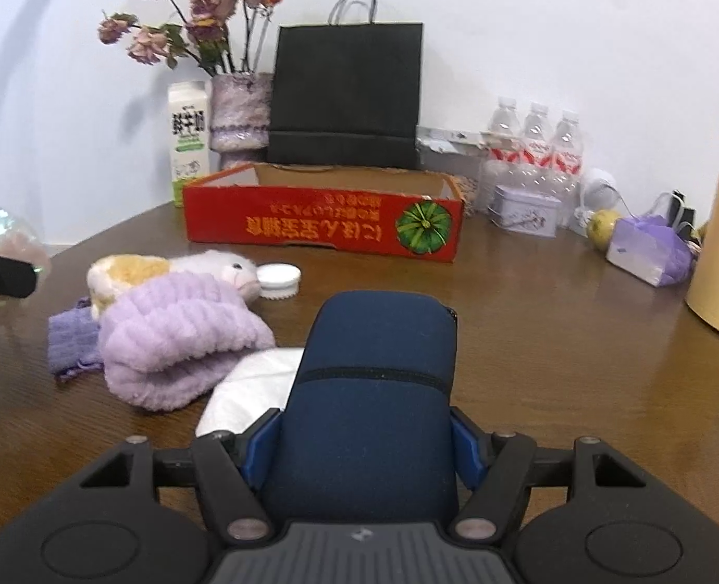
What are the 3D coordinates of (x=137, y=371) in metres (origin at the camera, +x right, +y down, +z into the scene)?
(-0.108, 0.036, 0.164)

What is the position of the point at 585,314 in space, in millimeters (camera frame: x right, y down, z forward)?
(220, 19, 331)

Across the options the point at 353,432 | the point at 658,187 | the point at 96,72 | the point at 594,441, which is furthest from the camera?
the point at 96,72

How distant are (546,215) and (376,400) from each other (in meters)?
0.56

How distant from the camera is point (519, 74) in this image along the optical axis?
0.60 meters

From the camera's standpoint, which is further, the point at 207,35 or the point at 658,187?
the point at 658,187

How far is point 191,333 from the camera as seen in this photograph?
17.9 cm

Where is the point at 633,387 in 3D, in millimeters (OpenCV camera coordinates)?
(202, 66, 226)

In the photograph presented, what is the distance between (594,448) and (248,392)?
158 mm

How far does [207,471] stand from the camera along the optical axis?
0.07 m

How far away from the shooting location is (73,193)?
0.88 m

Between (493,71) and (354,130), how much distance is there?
0.30 metres

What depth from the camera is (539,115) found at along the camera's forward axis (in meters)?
0.61

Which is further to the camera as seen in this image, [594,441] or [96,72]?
[96,72]

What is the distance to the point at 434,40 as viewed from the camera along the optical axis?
60.8cm

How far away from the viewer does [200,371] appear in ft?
0.63

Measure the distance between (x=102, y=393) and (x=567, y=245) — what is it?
617mm

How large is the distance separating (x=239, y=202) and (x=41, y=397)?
299mm

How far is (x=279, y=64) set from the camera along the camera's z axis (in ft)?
1.90

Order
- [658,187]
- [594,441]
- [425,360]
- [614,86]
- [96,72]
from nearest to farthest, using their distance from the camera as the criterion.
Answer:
[594,441], [425,360], [614,86], [658,187], [96,72]

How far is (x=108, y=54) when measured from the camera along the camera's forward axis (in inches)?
27.44

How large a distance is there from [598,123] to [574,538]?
0.80 m

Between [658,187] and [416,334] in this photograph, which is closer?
[416,334]
